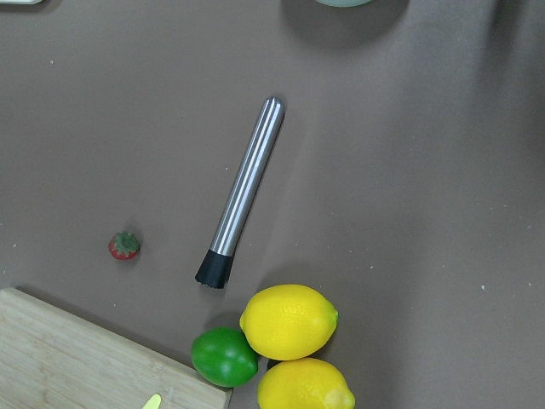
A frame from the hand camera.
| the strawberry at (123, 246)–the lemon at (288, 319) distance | 21.0cm. |
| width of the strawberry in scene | 3.2cm. |
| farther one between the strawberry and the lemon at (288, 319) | The strawberry. |
